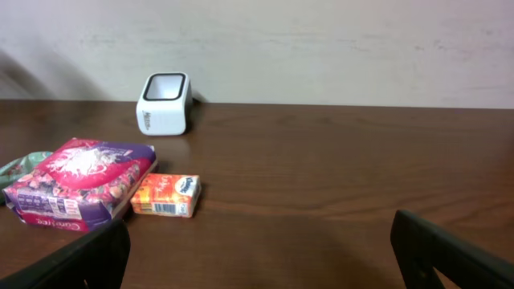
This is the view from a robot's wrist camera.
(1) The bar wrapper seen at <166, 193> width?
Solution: 5.0 centimeters.
